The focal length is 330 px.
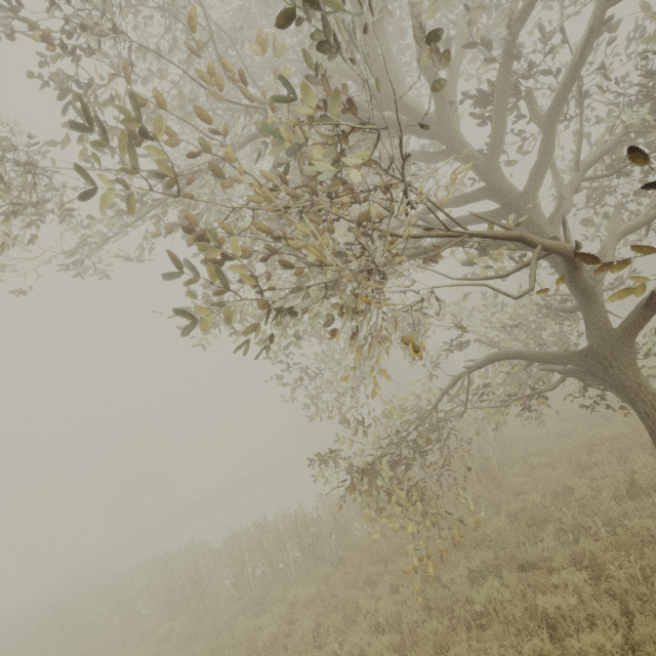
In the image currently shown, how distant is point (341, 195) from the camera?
9.64 feet

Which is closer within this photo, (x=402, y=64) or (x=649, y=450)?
(x=649, y=450)

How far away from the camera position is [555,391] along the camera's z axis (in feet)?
60.1

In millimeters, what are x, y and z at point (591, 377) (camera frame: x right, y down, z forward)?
(4539, 855, 5641)

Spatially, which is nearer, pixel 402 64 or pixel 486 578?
pixel 486 578

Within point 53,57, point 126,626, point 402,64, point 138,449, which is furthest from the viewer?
point 138,449

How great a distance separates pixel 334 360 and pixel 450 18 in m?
8.25

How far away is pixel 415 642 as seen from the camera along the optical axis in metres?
6.16

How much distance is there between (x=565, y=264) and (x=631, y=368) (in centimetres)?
197

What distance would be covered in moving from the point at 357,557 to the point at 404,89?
11822mm

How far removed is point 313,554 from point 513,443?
30.3ft

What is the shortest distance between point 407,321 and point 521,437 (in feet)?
24.2

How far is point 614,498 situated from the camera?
7379 millimetres

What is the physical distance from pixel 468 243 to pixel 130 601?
18696 millimetres

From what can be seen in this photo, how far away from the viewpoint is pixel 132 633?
12812 millimetres

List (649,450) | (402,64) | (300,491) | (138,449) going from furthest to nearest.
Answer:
(138,449) → (300,491) → (402,64) → (649,450)

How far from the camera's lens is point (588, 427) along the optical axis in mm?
11188

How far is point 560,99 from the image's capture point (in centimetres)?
498

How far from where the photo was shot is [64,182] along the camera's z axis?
408 centimetres

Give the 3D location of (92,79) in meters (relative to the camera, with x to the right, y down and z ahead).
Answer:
(-2.62, -2.77, 3.66)

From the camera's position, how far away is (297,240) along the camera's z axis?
9.89ft

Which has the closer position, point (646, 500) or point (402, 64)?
point (646, 500)
